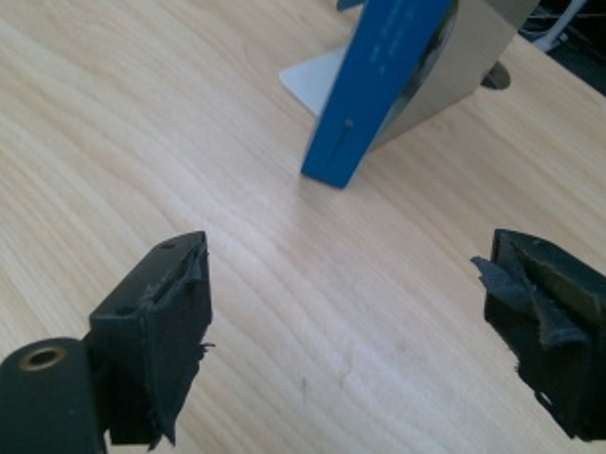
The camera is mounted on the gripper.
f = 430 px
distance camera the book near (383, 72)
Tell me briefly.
From where the picture was taken, the book near (383, 72) is about 0.183 m away.

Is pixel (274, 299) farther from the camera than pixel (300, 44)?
no

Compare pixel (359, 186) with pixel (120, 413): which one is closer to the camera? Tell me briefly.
Checking pixel (359, 186) against pixel (120, 413), the one with less depth is pixel (120, 413).

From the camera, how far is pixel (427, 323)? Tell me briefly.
The camera sees pixel (427, 323) at a depth of 0.221 m.

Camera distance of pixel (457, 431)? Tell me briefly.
Pixel (457, 431) appears at a camera distance of 0.197 m.

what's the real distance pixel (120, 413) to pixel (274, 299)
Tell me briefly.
The real-world distance between pixel (120, 413) and pixel (274, 299) is approximately 0.139 m.

